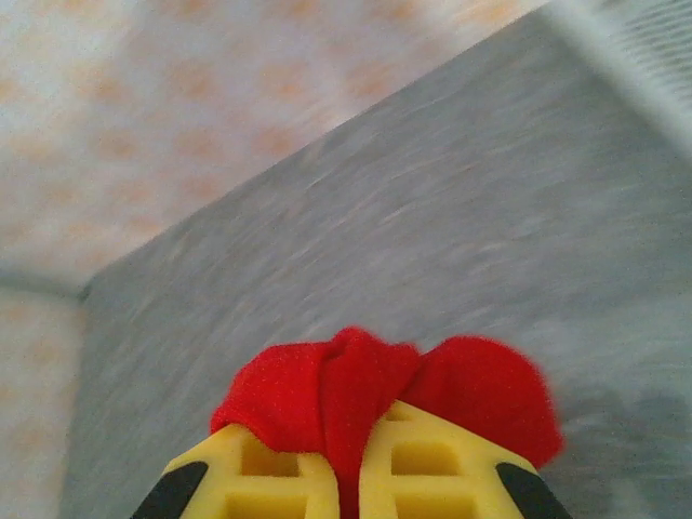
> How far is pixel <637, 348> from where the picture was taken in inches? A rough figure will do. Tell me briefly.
That's 11 in.
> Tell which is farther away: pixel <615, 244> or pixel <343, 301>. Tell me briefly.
Pixel <343, 301> is further.
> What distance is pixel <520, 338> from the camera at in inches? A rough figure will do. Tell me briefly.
Depth: 13 in.
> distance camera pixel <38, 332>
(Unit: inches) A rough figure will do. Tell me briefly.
About 30 in.
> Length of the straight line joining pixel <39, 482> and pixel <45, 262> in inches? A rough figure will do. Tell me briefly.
I get 14 in.
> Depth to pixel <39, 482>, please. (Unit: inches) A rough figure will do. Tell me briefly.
Its depth is about 27 in.
